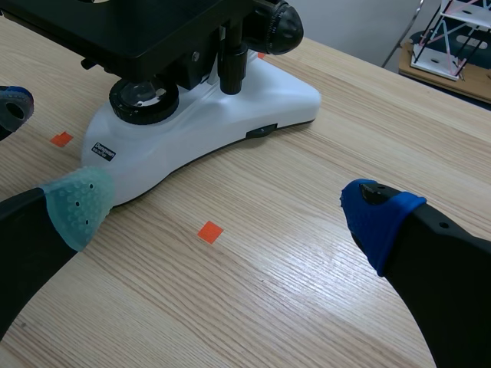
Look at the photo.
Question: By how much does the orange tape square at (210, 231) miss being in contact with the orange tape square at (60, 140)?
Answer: around 7.7 in

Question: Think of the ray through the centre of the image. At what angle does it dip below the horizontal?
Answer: around 57 degrees

